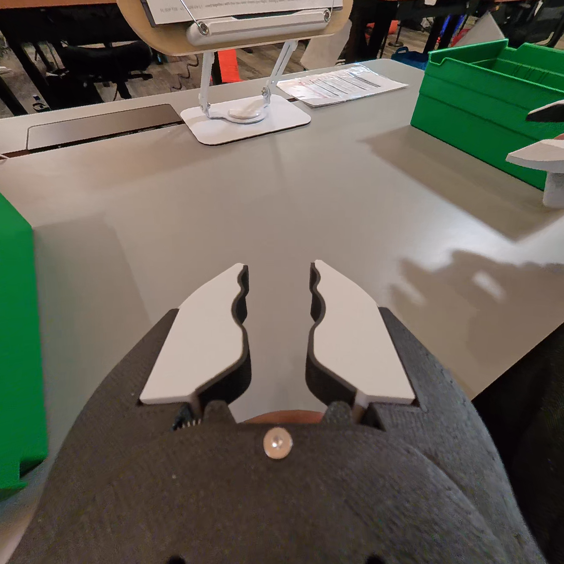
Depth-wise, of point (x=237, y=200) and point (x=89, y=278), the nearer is point (x=89, y=278).
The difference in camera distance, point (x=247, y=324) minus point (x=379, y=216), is -0.09 m.
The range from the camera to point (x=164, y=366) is 0.07 m.
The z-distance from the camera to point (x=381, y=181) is 0.35 m.
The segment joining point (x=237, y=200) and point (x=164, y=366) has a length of 0.29 m.
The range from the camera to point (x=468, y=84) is 0.35 m.
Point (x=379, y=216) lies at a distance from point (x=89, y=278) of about 0.34 m.
